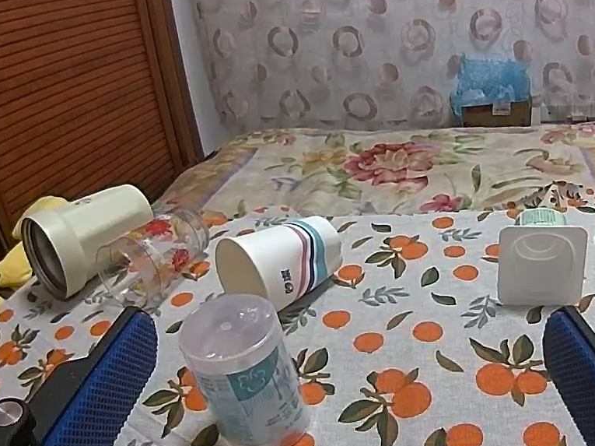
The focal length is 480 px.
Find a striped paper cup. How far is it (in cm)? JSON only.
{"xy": [279, 262], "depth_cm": 34.2}
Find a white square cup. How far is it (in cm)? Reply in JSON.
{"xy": [541, 266], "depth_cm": 31.7}
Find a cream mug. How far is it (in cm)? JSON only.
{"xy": [85, 239], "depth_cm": 41.3}
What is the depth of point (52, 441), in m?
0.062
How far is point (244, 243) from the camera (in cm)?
33.9
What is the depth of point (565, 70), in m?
1.990
